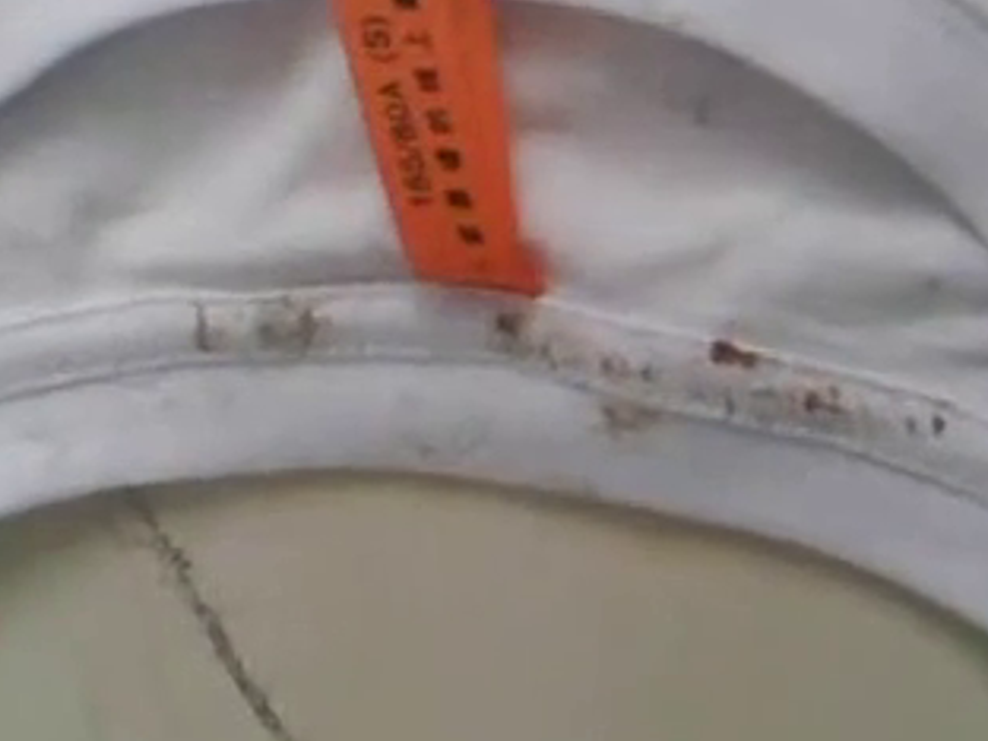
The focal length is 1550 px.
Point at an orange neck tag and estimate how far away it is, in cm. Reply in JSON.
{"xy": [410, 4], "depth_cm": 17.7}
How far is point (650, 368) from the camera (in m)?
0.19
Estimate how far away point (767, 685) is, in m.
0.20
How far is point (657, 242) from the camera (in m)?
0.19
